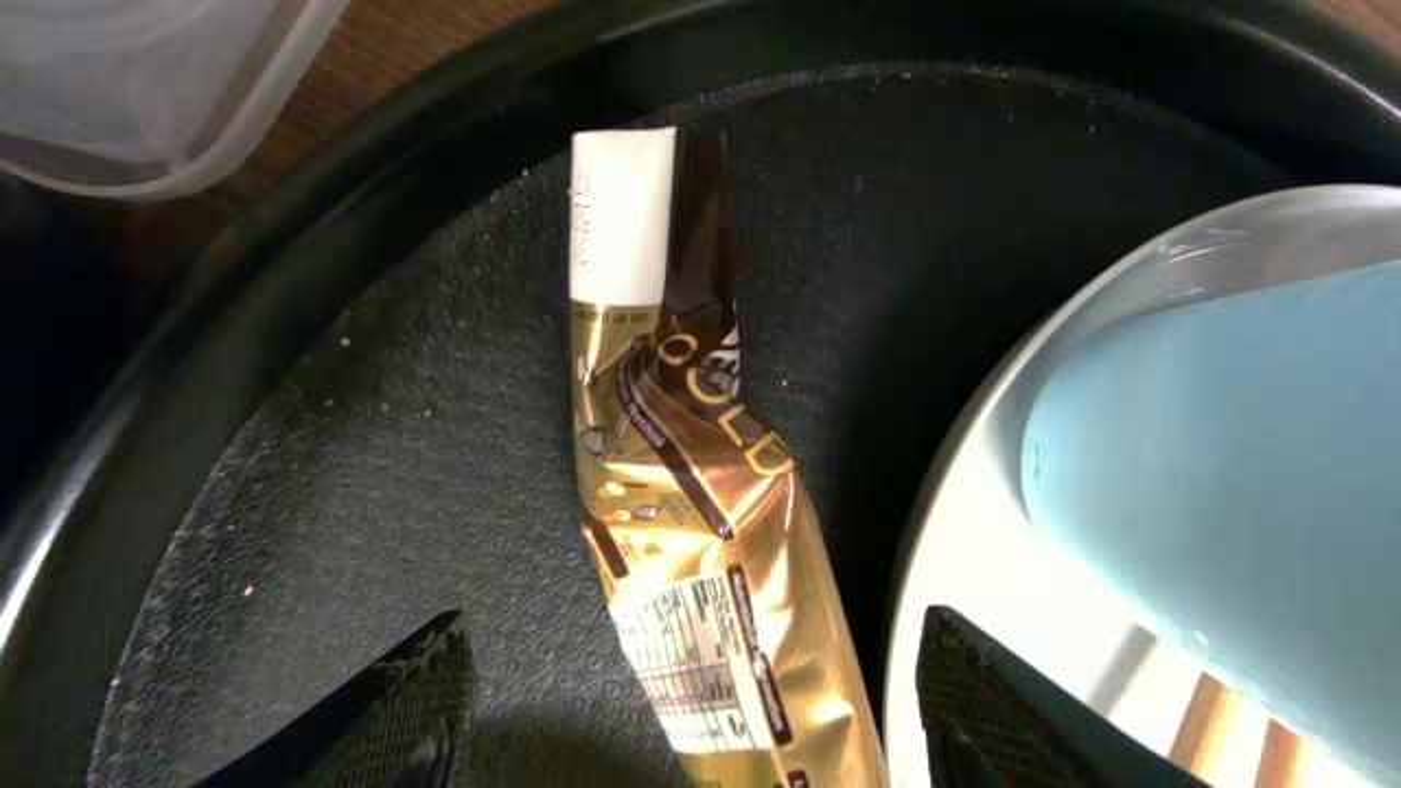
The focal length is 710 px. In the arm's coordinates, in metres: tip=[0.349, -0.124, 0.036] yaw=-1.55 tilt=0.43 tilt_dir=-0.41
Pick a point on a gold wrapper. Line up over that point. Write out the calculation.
Gold wrapper: pixel (703, 535)
Going straight down, the gripper lands at: (665, 582)
Error right in the picture: about 0.006 m
Error up in the picture: about 0.009 m
Picture right, in the arm's axes = (cos(yaw), sin(yaw)) = (cos(-1.55), sin(-1.55)) = (0.021, -1.000)
Picture up, in the arm's axes = (-sin(yaw), cos(yaw)) = (1.000, 0.021)
Move = error right * picture right + error up * picture up = 0.006 * (0.021, -1.000) + 0.009 * (1.000, 0.021) = (0.009, -0.006) m
Goal = tip + move = (0.349, -0.124) + (0.009, -0.006) = (0.358, -0.130) m
Distance to move = sqrt(0.009^2 + (-0.006)^2) = 0.011 m
Lined up already (within 0.02 m)? 0.011 < 0.02, so yes
